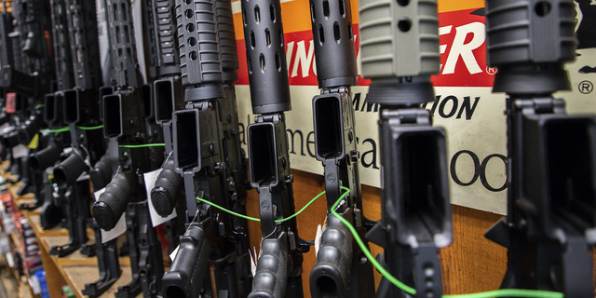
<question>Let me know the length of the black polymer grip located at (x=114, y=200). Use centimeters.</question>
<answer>9.5 cm</answer>
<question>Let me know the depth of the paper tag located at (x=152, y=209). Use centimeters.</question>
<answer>71.8 cm</answer>
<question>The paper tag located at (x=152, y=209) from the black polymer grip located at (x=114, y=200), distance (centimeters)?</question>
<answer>6.0 cm</answer>
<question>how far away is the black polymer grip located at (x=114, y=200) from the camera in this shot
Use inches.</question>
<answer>28.1 in</answer>
